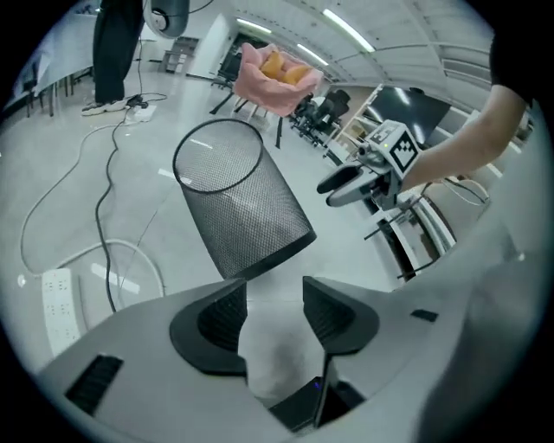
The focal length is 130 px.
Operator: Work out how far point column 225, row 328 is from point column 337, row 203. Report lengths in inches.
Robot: I'd say 9.4 in.
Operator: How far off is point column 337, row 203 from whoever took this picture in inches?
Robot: Somewhere near 8.9 in.
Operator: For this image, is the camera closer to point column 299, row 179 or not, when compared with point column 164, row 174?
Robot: no
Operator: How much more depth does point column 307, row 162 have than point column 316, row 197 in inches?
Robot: 17.1 in, approximately.
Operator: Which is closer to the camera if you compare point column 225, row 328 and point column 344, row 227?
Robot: Point column 225, row 328, by the look of it.
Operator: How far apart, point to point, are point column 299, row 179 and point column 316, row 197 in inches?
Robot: About 6.4 in.
